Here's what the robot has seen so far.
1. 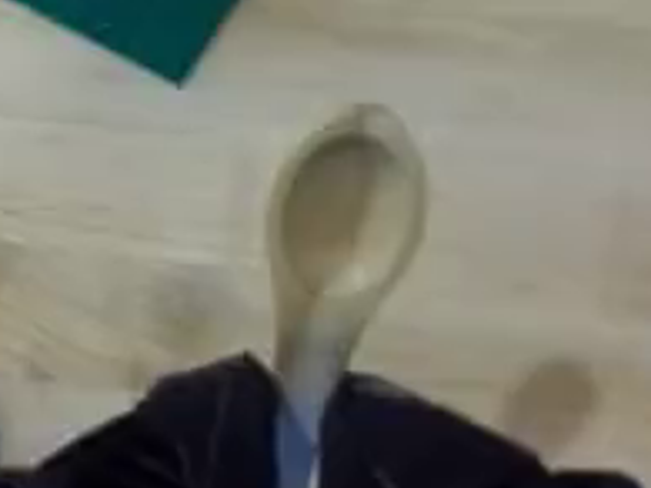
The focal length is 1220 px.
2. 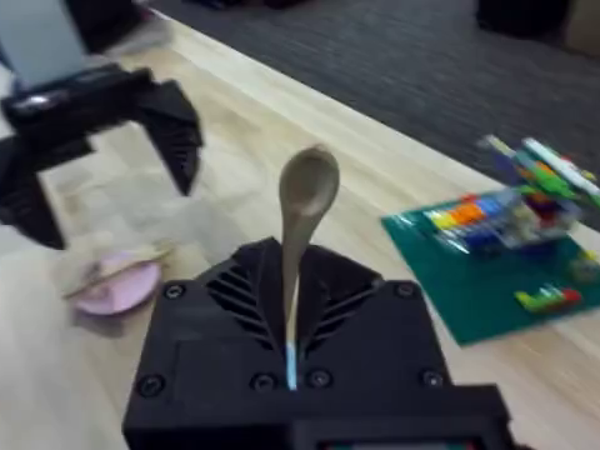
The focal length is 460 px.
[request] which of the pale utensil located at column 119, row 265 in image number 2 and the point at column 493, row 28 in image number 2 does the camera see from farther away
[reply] point at column 493, row 28 in image number 2
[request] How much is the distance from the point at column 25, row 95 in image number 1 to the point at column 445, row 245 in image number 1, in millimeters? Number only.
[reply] 159
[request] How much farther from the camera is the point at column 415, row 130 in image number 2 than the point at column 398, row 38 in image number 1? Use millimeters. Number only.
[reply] 1859
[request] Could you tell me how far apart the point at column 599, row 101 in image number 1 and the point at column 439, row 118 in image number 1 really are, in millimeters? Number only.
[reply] 53
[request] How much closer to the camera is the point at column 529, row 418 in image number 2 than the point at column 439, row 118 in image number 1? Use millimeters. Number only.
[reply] 90
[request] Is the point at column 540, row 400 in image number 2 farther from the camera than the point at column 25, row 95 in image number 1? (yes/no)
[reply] No
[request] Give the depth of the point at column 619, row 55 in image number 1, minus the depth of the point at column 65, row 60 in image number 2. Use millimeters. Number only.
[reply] 57
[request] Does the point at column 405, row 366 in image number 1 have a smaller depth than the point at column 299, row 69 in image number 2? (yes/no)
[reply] Yes
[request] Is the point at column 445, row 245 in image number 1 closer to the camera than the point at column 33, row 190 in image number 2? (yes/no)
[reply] No
